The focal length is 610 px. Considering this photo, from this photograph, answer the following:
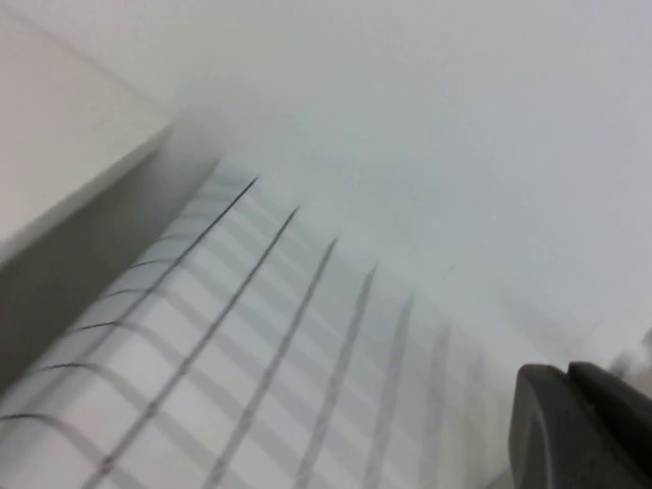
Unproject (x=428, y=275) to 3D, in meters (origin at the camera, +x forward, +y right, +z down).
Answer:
(0.645, 0.111, 0.025)

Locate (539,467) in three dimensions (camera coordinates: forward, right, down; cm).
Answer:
(9.8, 3.4, 3.4)

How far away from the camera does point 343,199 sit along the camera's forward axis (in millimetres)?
619

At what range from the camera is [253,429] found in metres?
0.346

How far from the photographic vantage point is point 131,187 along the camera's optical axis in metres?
0.634

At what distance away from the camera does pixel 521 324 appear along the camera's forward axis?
0.658m

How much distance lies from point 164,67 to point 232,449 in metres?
0.386

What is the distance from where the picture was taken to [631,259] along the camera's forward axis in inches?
24.14

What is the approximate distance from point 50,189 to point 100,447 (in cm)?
19.2

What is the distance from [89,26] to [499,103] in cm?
38.1

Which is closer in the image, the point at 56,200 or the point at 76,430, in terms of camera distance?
the point at 76,430

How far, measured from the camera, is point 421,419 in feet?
1.513

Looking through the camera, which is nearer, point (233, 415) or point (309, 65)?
point (233, 415)

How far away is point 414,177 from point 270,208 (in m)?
0.149

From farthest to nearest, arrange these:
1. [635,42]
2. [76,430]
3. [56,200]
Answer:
1. [635,42]
2. [56,200]
3. [76,430]

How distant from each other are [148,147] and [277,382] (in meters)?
0.256

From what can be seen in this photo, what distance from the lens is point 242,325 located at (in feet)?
1.331

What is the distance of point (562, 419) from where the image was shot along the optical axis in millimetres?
87

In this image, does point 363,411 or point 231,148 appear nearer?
point 363,411

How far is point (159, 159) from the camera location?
61.6 centimetres

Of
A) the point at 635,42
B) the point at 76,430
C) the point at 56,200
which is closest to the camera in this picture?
the point at 76,430

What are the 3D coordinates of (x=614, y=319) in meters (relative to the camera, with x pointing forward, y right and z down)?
(0.642, 0.303, 0.070)

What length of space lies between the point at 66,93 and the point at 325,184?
24.6 centimetres
